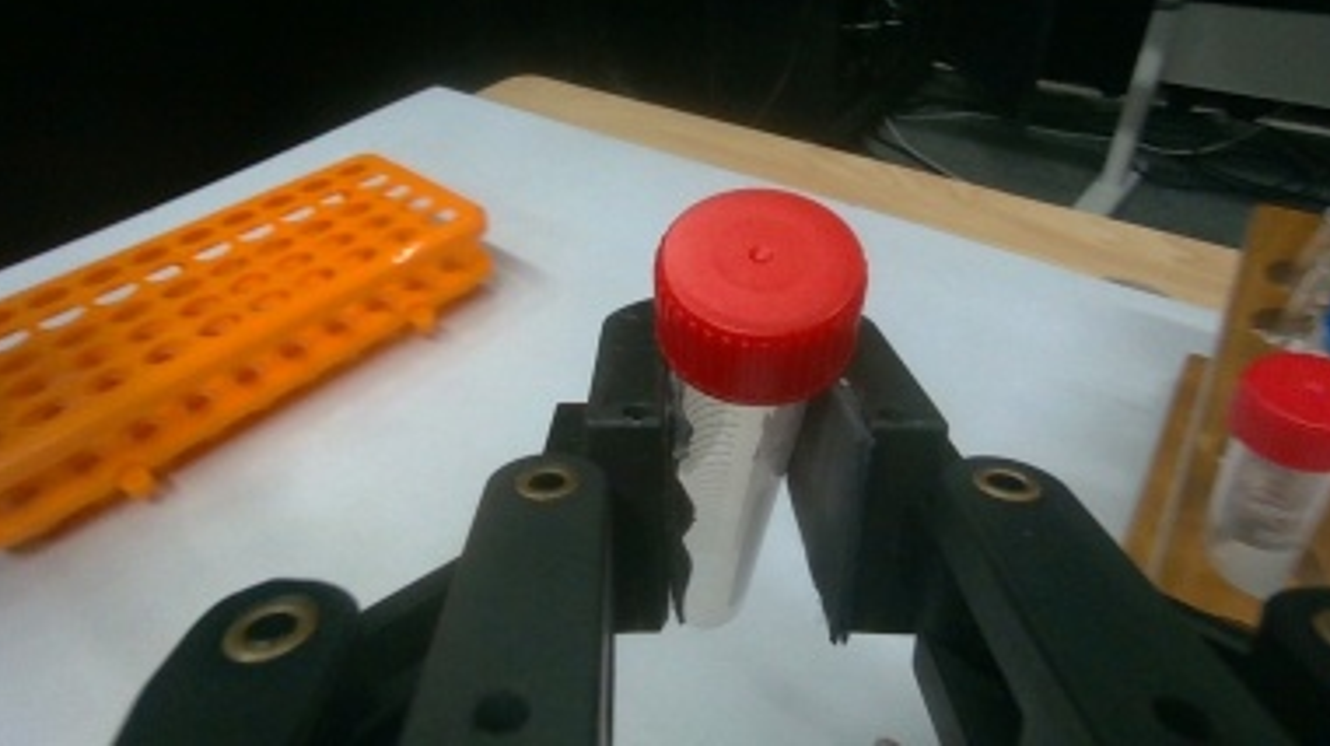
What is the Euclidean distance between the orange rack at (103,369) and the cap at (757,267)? Approx. 32.6 cm.
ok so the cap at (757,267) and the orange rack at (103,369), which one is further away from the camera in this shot The orange rack.
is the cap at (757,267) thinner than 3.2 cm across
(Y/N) Y.
